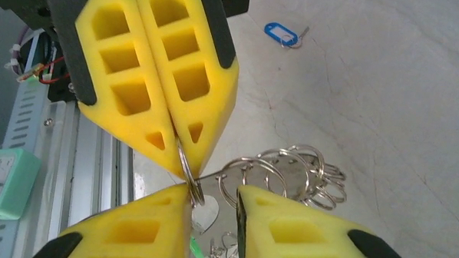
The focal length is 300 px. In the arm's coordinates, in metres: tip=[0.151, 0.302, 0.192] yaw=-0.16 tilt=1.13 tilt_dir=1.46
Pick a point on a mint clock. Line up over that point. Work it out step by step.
Mint clock: pixel (1, 174)
Spot straight below the gripper: below the image
Offset right in the image: about -0.218 m
Offset up in the image: about 0.081 m
Image right, in the arm's axes = (cos(yaw), sin(yaw)) = (cos(-0.16), sin(-0.16)) = (0.987, -0.159)
Image up, in the arm's axes = (-sin(yaw), cos(yaw)) = (0.159, 0.987)
Move = offset right * image right + offset up * image up = -0.218 * (0.987, -0.159) + 0.081 * (0.159, 0.987) = (-0.202, 0.115) m
New position = tip + move = (0.151, 0.302) + (-0.202, 0.115) = (-0.051, 0.417) m
Length of the move = sqrt((-0.202)^2 + 0.115^2) = 0.232 m
Already lined up (within 0.02 m)? 0.232 >= 0.02, so no
